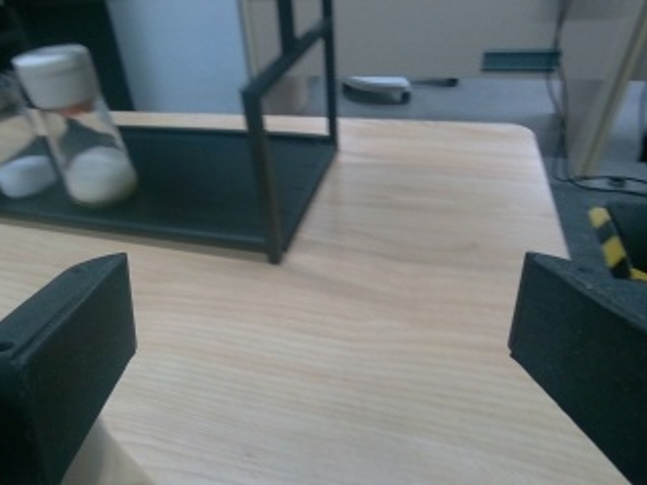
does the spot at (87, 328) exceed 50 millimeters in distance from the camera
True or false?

True

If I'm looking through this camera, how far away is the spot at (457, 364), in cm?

The camera is separated from the spot at (457, 364) by 28.7 centimeters.

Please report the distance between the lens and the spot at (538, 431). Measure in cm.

The spot at (538, 431) has a depth from the camera of 25.3 centimeters.

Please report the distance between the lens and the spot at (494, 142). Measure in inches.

The camera sees the spot at (494, 142) at a depth of 21.1 inches.

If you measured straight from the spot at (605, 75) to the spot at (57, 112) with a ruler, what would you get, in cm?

Measured in 3D, the distance from the spot at (605, 75) to the spot at (57, 112) is 150.0 centimeters.

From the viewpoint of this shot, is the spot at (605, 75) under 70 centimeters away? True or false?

False

